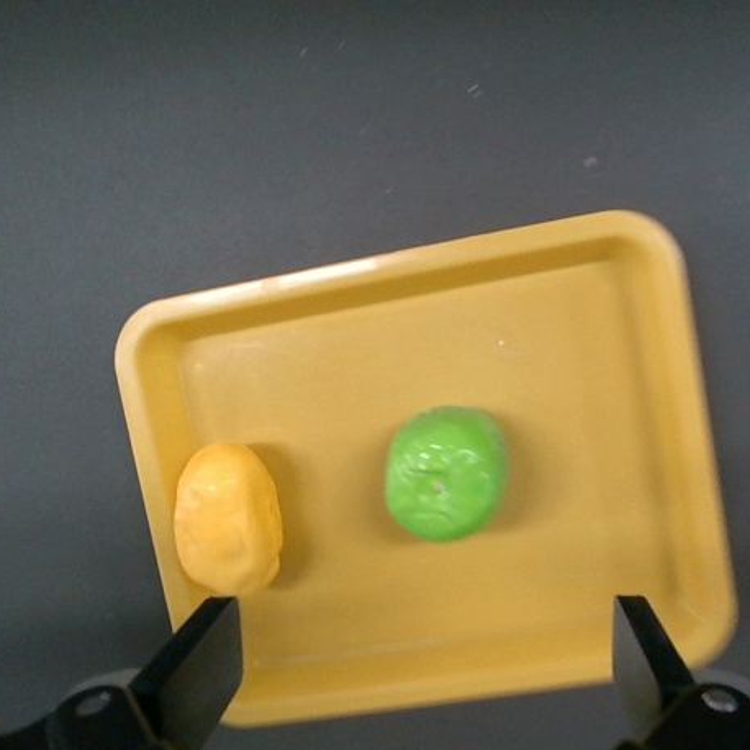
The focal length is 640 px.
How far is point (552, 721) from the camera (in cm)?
38.8
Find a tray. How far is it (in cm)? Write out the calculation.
Position in the image: (552, 326)
Edges: (388, 254), (465, 698)
Size in pixels = √((465 − 388)² + (698 − 254)²) = 451 px
Real size ≈ 25.7 cm
Distance = focal length × real size ÷ size in pixels = 640 × 25.7 ÷ 451 = 36.5 cm
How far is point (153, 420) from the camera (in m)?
0.358
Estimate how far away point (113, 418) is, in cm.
39.2
